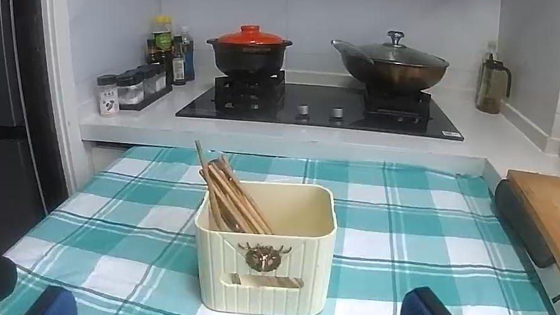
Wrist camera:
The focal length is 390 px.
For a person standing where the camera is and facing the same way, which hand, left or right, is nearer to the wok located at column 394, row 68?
right

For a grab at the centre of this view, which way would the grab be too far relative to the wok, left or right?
left

